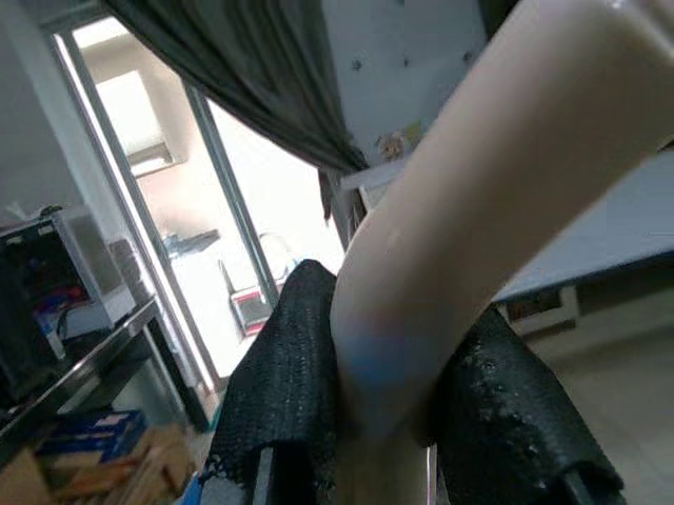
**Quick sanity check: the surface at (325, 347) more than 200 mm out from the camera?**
No

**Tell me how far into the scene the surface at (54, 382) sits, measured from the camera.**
1030 mm

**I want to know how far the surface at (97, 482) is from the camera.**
925 mm

